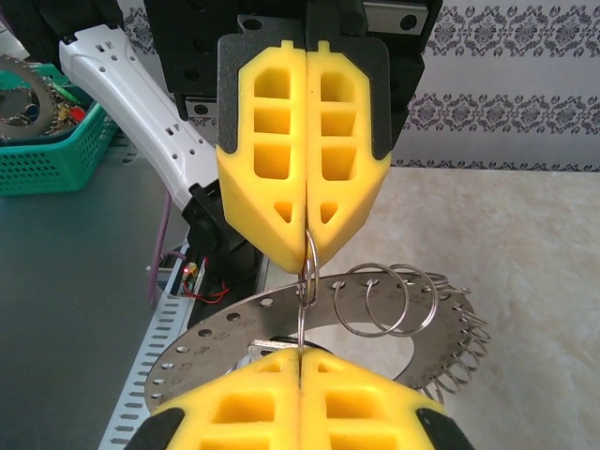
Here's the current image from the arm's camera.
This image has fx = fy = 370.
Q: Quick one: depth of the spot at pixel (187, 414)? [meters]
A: 0.062
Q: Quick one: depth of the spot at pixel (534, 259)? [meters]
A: 0.495
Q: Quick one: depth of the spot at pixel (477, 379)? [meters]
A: 0.382
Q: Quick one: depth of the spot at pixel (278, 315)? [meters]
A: 0.131
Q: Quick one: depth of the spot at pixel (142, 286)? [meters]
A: 0.477
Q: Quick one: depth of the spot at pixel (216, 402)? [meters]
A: 0.067
